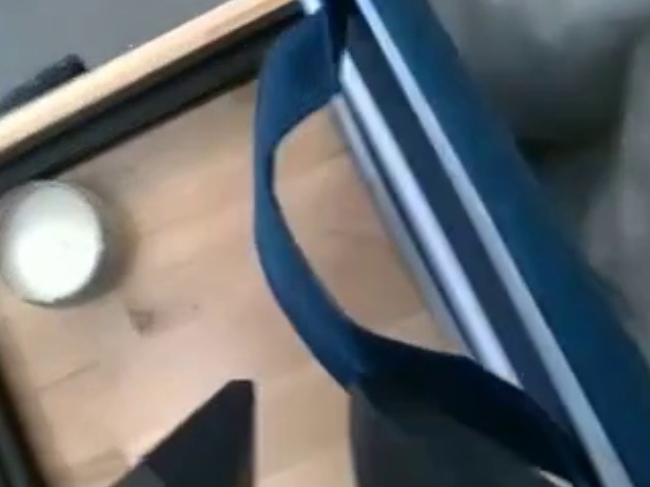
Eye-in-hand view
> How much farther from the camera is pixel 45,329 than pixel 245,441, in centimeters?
25.1
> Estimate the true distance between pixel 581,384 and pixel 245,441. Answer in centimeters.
4.5
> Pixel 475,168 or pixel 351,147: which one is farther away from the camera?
pixel 351,147
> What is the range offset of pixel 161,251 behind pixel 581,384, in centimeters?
24.5
